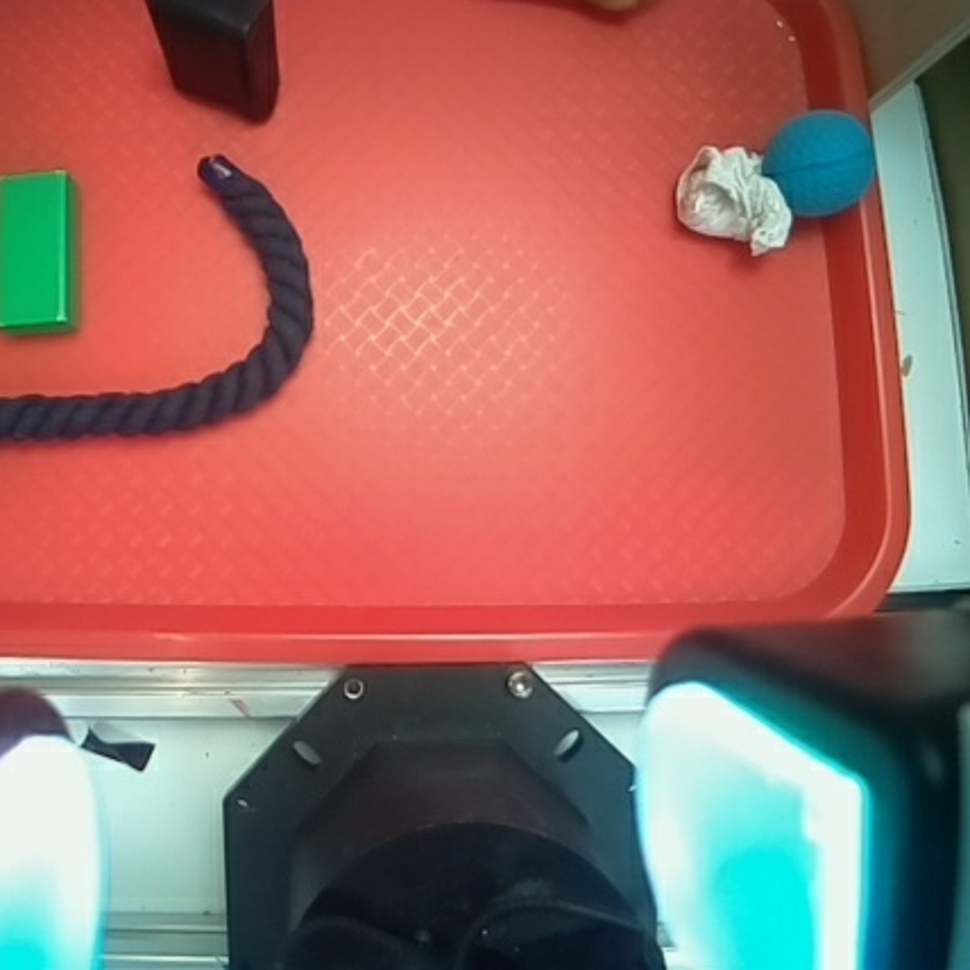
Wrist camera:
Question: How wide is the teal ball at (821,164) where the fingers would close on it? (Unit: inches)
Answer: About 1.6 in

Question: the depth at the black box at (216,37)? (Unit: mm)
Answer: About 264 mm

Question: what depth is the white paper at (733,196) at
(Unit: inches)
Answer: About 11.1 in

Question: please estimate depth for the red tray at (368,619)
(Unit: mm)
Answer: About 274 mm

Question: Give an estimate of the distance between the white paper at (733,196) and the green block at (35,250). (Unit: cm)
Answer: About 26.9 cm

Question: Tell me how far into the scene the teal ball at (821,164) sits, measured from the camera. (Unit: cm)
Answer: About 27.3 cm

